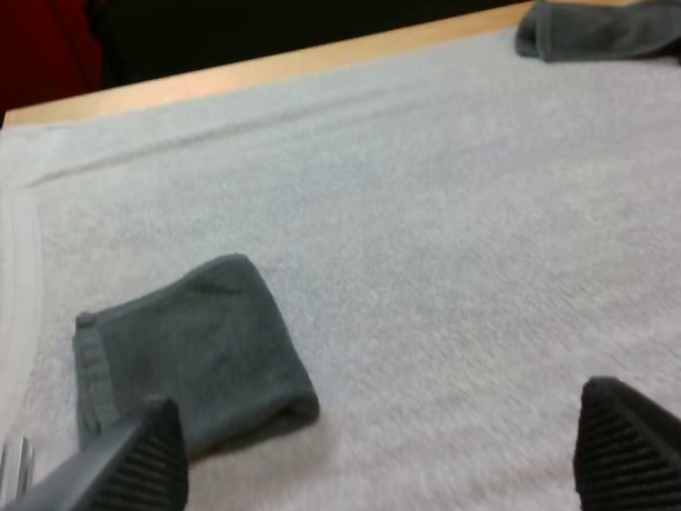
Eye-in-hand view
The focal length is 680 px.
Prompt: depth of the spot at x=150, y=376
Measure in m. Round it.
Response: Looks like 0.45 m.

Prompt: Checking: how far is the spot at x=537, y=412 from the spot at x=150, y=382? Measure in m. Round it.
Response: Close to 0.25 m.

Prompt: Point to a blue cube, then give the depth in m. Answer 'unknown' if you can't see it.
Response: unknown

